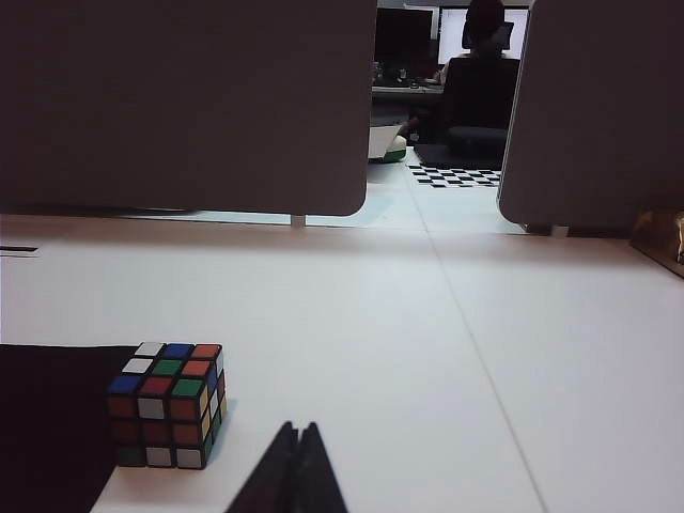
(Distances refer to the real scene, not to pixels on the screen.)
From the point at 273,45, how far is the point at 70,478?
528 mm

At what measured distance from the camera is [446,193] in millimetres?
964

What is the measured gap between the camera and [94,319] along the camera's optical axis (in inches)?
18.81

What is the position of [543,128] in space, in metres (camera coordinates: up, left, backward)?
(0.176, -0.272, -0.681)

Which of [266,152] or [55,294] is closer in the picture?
[55,294]

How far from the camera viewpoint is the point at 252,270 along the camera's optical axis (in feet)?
1.96

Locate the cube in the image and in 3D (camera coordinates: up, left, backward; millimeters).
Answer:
(167,405), at (-91, 109, -295)

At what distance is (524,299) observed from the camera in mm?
554

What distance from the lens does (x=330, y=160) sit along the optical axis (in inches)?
27.28

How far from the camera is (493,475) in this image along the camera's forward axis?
0.32m

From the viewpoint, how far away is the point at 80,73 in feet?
2.12

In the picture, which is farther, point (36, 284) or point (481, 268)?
point (481, 268)

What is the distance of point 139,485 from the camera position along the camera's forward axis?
0.989ft

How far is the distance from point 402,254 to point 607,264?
0.28 metres

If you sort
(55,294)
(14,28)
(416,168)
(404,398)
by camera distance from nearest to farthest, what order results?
(404,398) < (55,294) < (14,28) < (416,168)

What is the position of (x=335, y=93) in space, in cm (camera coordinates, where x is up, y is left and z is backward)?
(21.7, 1.8, -65.3)

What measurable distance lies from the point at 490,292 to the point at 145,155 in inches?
19.84

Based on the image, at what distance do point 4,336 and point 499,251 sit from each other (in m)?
0.59
